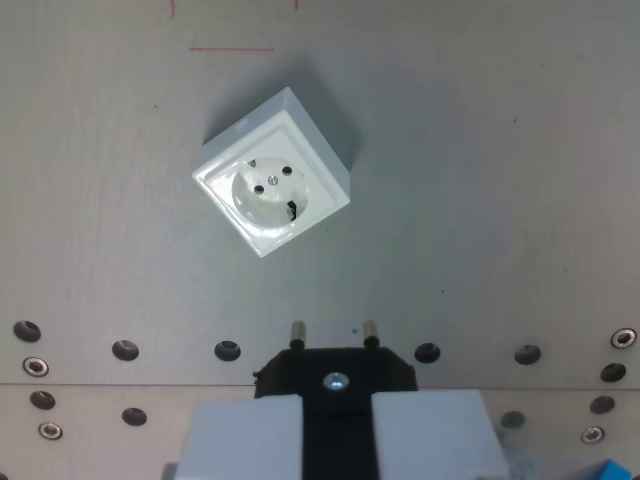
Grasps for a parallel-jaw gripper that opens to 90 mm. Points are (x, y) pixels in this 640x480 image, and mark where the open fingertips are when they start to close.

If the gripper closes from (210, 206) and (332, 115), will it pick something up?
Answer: Yes

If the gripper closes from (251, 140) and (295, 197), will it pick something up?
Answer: No

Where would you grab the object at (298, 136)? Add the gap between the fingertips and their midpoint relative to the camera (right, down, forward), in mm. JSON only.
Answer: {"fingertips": [[225, 108], [318, 225]], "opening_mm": 85, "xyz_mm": [-28, -42, 340]}

